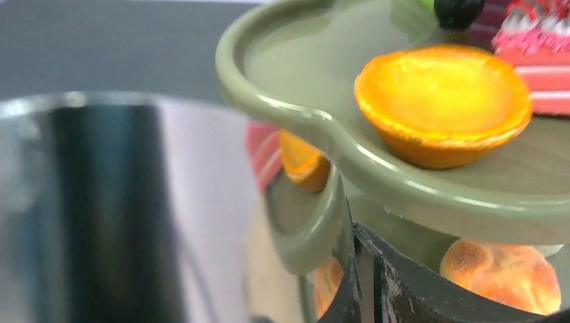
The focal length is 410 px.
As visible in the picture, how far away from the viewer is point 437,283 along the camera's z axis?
8.4cm

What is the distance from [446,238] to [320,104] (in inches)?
6.25

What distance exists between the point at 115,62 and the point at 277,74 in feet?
0.902

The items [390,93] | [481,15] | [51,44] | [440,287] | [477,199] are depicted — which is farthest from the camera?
[51,44]

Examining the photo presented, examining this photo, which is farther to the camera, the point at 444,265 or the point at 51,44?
the point at 51,44

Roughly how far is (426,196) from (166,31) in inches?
16.22

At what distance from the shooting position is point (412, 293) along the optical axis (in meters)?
0.076

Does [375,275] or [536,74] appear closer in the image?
[375,275]

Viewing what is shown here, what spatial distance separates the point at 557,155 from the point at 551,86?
0.093 ft

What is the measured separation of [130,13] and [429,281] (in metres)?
0.524

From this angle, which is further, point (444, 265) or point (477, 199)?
point (444, 265)

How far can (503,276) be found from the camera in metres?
0.224

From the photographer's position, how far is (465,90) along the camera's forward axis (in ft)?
0.518

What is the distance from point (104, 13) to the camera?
51.9cm

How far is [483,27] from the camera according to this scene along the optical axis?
0.205 meters

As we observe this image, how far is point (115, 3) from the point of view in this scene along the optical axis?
0.539m

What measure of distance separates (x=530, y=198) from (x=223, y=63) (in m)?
0.149

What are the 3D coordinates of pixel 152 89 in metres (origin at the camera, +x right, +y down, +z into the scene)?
(-0.124, -0.067, 0.387)

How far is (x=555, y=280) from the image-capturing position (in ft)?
0.752

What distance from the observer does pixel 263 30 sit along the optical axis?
0.249m

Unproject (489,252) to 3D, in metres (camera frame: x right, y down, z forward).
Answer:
(0.121, 0.054, 0.237)

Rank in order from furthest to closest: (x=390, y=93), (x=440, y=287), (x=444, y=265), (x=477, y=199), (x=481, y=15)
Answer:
1. (x=444, y=265)
2. (x=481, y=15)
3. (x=390, y=93)
4. (x=477, y=199)
5. (x=440, y=287)

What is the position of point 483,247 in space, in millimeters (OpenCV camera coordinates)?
(119, 52, 241)
